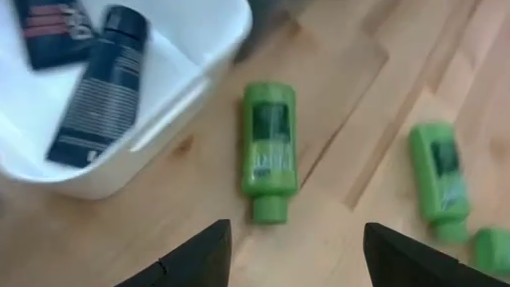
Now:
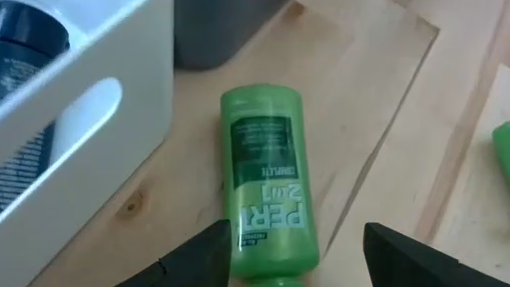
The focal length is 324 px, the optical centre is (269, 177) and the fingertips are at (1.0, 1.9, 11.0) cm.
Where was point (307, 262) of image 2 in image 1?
[290, 190]
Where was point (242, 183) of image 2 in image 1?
[257, 140]
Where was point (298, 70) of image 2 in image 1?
[293, 72]
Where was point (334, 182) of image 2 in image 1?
[309, 148]
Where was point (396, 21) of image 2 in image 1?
[362, 46]
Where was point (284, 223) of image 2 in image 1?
[280, 167]
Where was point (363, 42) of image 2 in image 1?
[338, 58]
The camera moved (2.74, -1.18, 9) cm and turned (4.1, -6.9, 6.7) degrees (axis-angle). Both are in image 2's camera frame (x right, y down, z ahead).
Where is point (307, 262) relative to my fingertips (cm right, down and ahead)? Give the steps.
In image 1: (290, 190)
Lens distortion: small
With the camera's turn undone = (290, 190) rotated by (-4.1, 6.9, -6.7) degrees = (333, 209)
Parallax in y = 209 − 262 = -53 px
Pixels from centre = 209 − 177 = 32 px
Depth = (focal length × move down − pixels from centre × move ahead) ÷ parallax = (324 × (-1.18) − 32 × 9) ÷ (-53) = (-382.32 − 288) ÷ (-53) = -670.32 ÷ (-53) = 12.6 cm
Right of the camera = (x − centre x) × depth ÷ focal length = (307 − 269) × 12.6 ÷ 324 = 1.5 cm
Down from the camera = (y − centre y) × depth ÷ focal length = (262 − 177) × 12.6 ÷ 324 = 3.3 cm
Offset = (right, down, depth) − fingertips = (1.5, 3.3, 12.6) − (1.0, 1.9, 11.0) = (0.5, 1.4, 1.6) cm
Would closing now pinch that exact spot? no
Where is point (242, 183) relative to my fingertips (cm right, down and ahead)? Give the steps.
In image 1: (257, 140)
Lens distortion: small
With the camera's turn undone = (257, 140) rotated by (-4.1, 6.9, -6.7) degrees = (293, 163)
Parallax in x = 293 − 242 = 51 px
Pixels from centre = 293 − 269 = 24 px
Depth = (focal length × move right − pixels from centre × move ahead) ÷ parallax = (324 × 2.74 − 24 × 9) ÷ 51 = (887.76 − 216) ÷ 51 = 671.76 ÷ 51 = 13.2 cm
Right of the camera = (x − centre x) × depth ÷ focal length = (242 − 269) × 13.2 ÷ 324 = -1.1 cm
Down from the camera = (y − centre y) × depth ÷ focal length = (183 − 177) × 13.2 ÷ 324 = 0.2 cm
Offset = (right, down, depth) − fingertips = (-1.1, 0.2, 13.2) − (1.0, 1.9, 11.0) = (-2.1, -1.7, 2.2) cm
Would closing now pinch that exact spot? no
